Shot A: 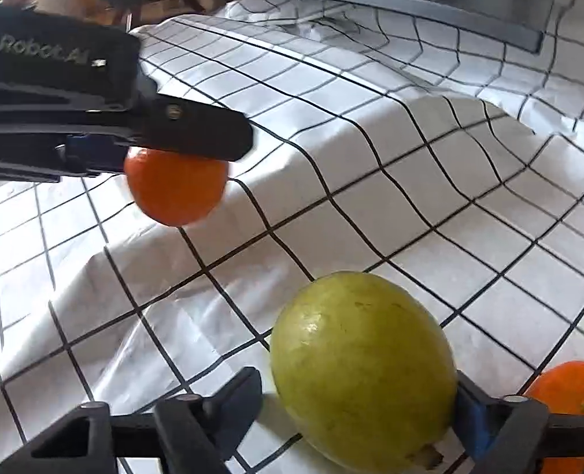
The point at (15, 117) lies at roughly 9.4 cm from the camera.
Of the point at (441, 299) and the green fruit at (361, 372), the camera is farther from the point at (441, 299).
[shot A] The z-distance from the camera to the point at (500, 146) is 28.3 cm.
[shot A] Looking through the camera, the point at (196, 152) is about 12.7 cm away.
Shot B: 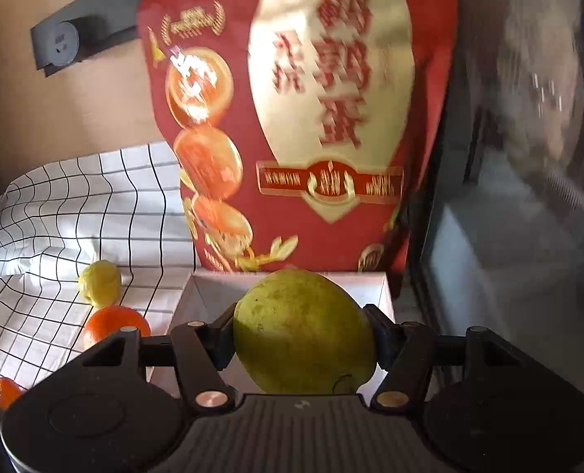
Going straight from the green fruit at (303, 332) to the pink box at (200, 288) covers 22.7 cm.
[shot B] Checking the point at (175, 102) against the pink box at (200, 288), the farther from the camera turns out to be the pink box at (200, 288).
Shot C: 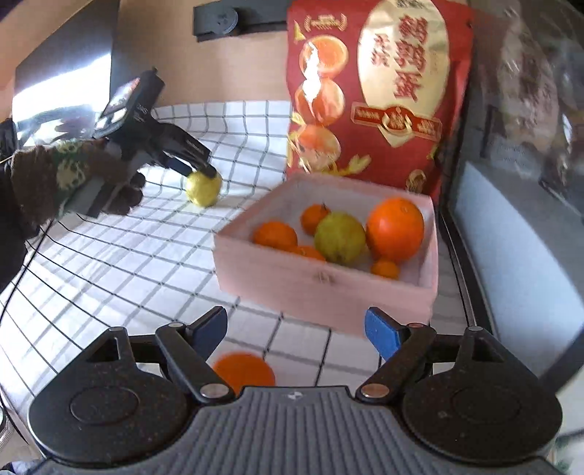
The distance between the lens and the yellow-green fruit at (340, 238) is 27.1 cm.
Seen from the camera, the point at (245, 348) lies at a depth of 21.7 cm.
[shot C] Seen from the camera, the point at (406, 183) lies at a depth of 33.6 cm.
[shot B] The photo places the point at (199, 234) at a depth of 35.2 cm.
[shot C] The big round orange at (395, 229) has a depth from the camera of 26.6 cm.
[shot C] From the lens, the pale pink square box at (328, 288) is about 21.1 cm away.
